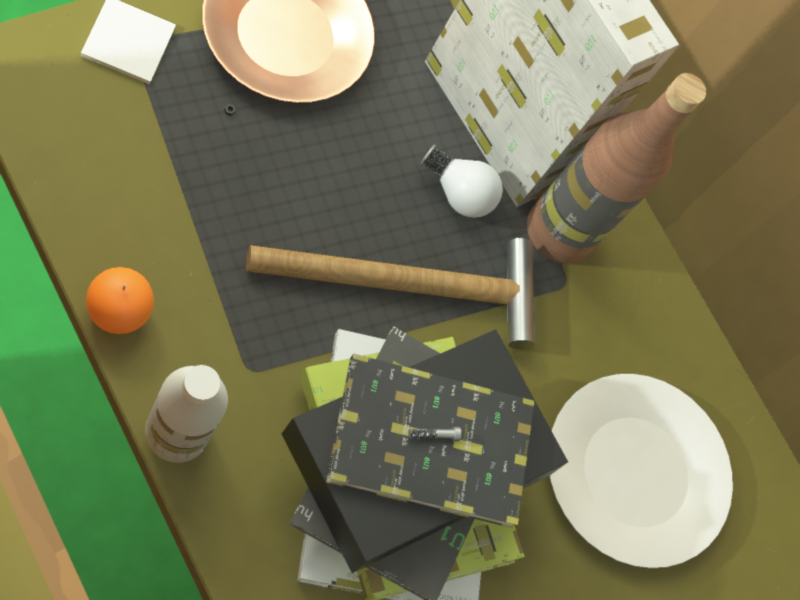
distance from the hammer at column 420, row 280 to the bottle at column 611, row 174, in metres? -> approximately 0.22 metres
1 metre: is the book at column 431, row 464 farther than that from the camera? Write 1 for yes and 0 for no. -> 1
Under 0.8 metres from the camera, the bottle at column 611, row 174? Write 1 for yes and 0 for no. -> 0
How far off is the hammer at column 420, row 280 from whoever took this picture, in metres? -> approximately 1.49 metres
